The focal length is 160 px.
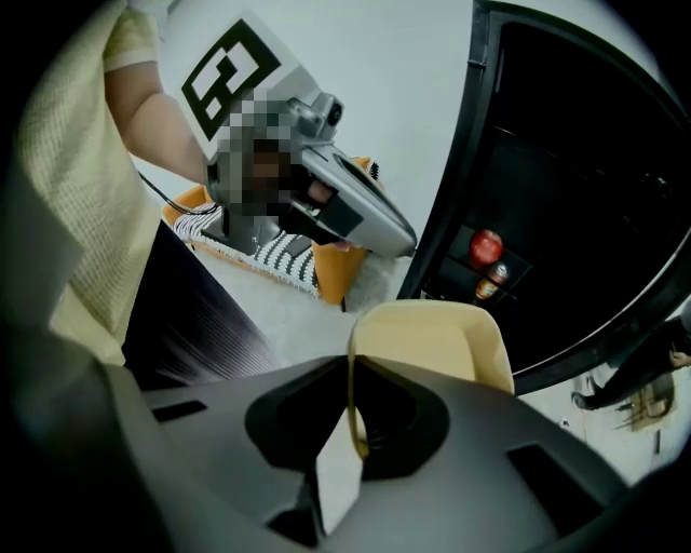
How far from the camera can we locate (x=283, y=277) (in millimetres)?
674

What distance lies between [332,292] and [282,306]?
0.425 m

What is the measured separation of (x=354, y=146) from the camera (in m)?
0.764

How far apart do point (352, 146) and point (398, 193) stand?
380mm

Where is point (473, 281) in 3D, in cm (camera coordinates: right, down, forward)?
(46.0, 2.3, 51.1)

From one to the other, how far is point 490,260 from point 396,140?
756mm

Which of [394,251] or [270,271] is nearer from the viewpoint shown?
[394,251]

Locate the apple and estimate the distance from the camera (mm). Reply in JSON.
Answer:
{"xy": [485, 247], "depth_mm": 288}

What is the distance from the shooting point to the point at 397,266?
1130 millimetres

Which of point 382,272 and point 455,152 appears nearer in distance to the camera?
point 455,152

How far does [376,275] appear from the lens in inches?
41.79

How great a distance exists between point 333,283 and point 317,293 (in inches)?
3.16

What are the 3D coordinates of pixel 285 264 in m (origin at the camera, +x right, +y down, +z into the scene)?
(-0.261, -0.047, 0.657)

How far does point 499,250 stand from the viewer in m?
0.275

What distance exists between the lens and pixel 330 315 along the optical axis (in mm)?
881

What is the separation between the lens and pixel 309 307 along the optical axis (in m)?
0.915

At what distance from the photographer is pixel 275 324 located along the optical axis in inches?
33.34

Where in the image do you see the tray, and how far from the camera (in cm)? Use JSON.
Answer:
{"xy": [438, 339], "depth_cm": 14.6}

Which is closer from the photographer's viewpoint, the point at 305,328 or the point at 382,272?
the point at 305,328

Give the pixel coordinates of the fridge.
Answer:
[572, 194]
